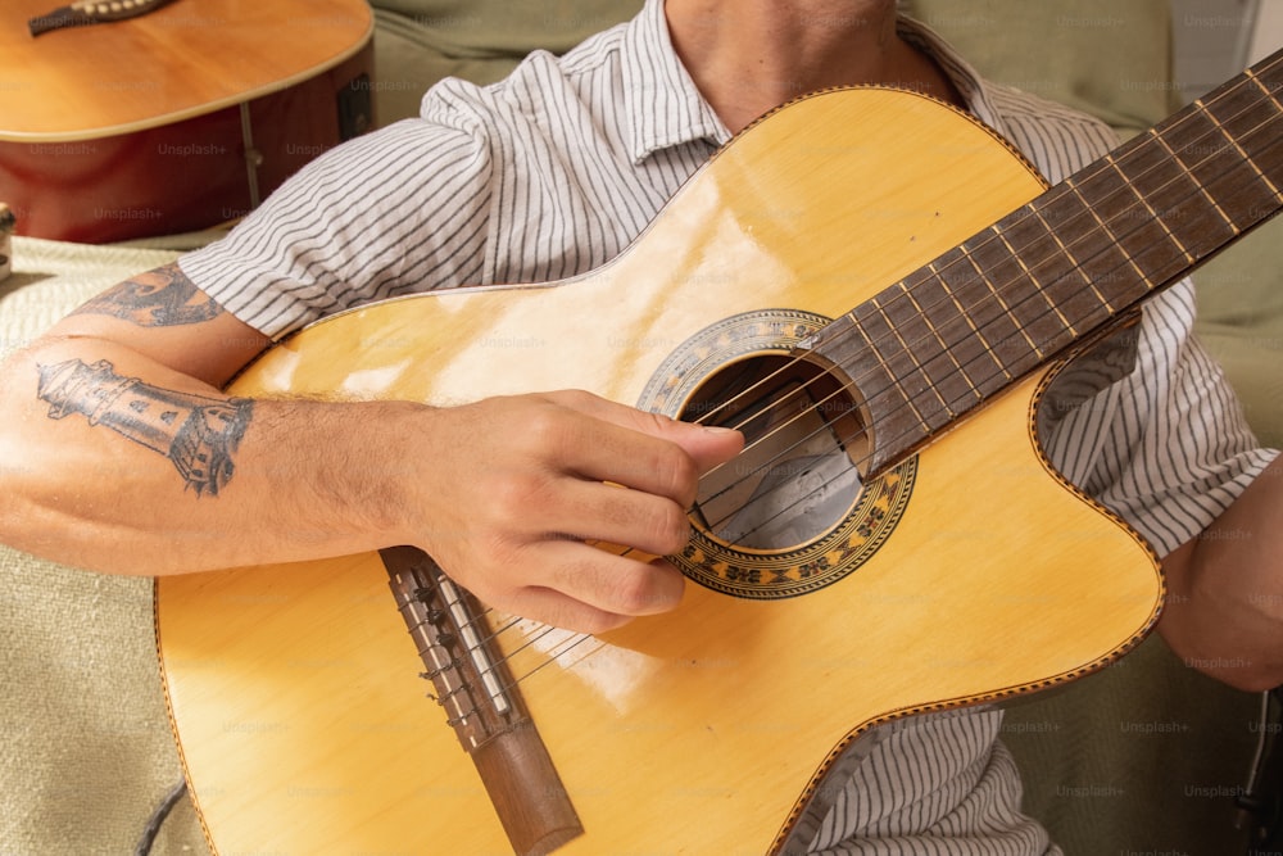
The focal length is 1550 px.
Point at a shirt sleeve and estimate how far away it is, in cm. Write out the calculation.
Pixel: (356, 230)
Edge pixels: (209, 294), (489, 171)
Size in the image = √((489 − 209)² + (294 − 171)²) = 306 px
Real size ≈ 14.3 cm
Distance from the camera = focal length × real size / size in the image = 1550 × 14.3 / 306 = 72.4 cm
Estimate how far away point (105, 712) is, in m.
0.804
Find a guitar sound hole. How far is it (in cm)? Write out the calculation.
Pixel: (779, 452)
Edge pixels: (774, 549), (784, 354)
Size in the image = √((784 − 774)² + (549 − 354)²) = 195 px
Real size ≈ 8.8 cm
Distance from the camera = focal length × real size / size in the image = 1550 × 8.8 / 195 = 69.9 cm
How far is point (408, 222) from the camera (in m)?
0.728
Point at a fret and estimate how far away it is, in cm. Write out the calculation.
Pixel: (1128, 222)
Edge pixels: (1091, 167), (1163, 281)
Size in the image = √((1163 − 1091)² + (281 − 167)²) = 135 px
Real size ≈ 5.7 cm
Distance from the camera = focal length × real size / size in the image = 1550 × 5.7 / 135 = 65.4 cm
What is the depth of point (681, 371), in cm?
68.7
